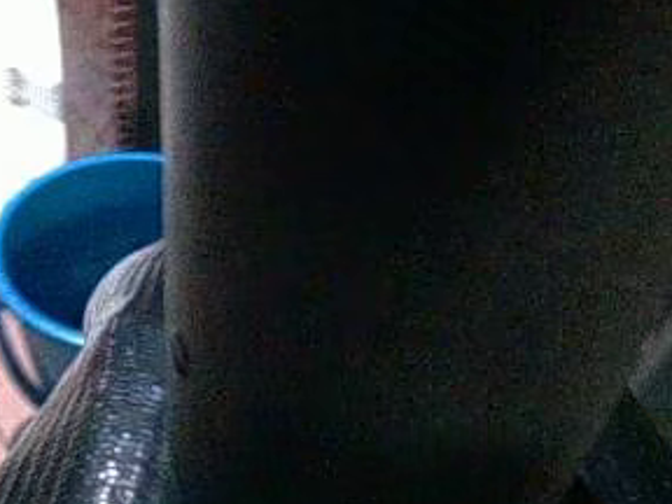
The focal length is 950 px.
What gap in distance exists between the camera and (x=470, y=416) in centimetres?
5.5

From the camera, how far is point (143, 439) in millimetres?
61

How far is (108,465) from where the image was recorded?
2.34 inches

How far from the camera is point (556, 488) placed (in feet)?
0.202

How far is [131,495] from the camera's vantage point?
0.192ft

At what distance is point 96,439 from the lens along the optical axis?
0.200 ft

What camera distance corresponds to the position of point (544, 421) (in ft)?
0.187

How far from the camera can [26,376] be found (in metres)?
0.911

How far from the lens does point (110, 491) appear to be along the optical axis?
58 mm
